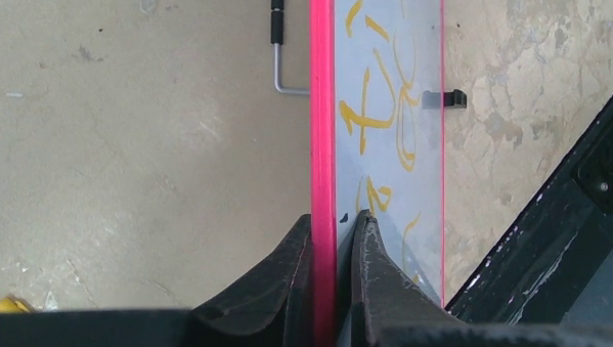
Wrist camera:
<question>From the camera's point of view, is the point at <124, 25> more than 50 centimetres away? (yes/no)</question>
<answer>no</answer>
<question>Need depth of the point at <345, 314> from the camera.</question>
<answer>11.8 centimetres</answer>
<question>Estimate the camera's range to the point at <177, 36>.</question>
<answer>35.0 centimetres</answer>
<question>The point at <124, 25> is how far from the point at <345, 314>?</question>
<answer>30.5 centimetres</answer>
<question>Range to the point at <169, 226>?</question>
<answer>35.5 centimetres</answer>
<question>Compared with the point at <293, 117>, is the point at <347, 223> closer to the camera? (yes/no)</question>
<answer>yes</answer>
